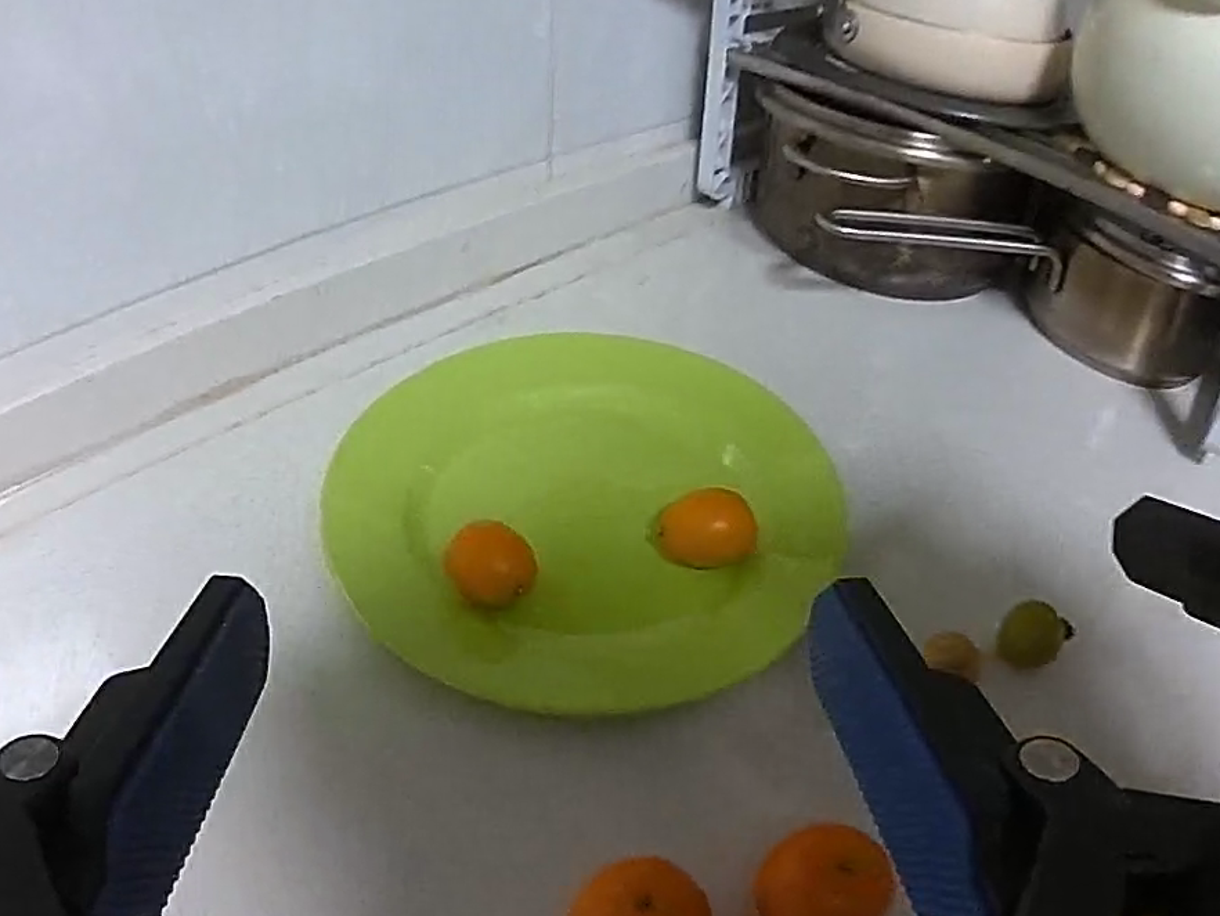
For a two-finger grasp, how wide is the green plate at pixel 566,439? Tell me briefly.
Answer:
Around 21.4 cm across.
